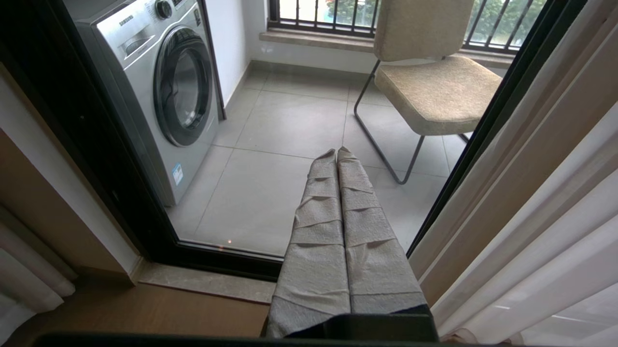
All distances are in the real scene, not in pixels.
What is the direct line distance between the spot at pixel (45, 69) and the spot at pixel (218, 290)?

761 mm

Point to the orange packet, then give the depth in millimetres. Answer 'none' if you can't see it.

none

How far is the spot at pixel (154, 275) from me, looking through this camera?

1059 mm

